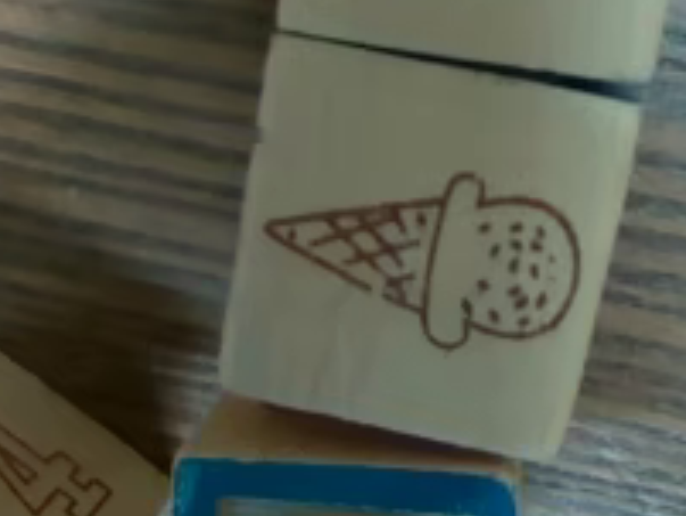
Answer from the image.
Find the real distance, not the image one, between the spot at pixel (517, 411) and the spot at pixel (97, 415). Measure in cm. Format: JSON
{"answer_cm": 5.8}
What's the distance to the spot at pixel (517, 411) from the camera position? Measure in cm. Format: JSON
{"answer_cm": 9.0}
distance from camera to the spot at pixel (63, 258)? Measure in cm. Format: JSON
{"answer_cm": 12.5}
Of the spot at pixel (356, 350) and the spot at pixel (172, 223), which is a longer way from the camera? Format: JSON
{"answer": "spot at pixel (172, 223)"}
